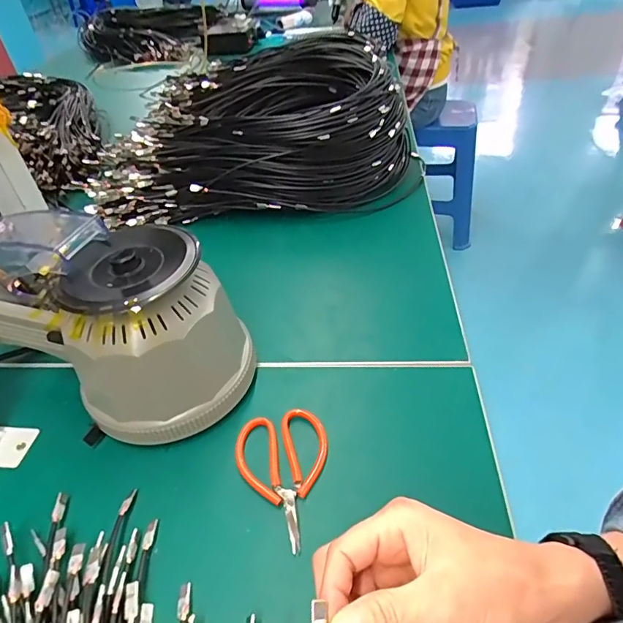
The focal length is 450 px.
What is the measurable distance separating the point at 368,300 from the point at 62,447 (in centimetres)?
35.8

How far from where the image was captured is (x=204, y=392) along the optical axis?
1.316 feet

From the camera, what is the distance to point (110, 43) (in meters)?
1.572

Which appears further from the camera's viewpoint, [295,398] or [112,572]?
[295,398]

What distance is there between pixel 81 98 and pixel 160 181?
1.605ft

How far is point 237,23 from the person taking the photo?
1618 mm

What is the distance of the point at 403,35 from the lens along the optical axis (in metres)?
1.404

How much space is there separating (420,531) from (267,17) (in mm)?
1999

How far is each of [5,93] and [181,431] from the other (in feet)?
3.845

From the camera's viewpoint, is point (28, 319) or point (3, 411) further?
point (3, 411)

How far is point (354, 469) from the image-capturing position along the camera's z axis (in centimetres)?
37.7

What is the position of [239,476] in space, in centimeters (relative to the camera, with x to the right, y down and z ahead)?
(-5.9, 13.5, 36.9)

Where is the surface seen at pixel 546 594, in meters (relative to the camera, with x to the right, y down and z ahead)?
(0.111, 0.133, 0.212)

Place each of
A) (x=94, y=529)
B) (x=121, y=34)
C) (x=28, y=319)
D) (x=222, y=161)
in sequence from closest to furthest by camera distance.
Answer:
(x=94, y=529)
(x=28, y=319)
(x=222, y=161)
(x=121, y=34)

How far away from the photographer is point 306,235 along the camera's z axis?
63.0cm

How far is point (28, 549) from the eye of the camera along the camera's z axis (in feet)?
1.103

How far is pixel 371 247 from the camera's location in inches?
24.57

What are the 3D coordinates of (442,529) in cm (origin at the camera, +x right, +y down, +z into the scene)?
(6.6, 11.0, 22.7)

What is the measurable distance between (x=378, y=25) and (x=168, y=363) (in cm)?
133.7

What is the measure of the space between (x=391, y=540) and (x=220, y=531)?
0.169 metres

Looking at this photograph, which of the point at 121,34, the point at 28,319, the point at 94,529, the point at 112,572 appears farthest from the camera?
the point at 121,34

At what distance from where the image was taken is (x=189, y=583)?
1.031 feet

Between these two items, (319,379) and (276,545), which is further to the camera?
(319,379)
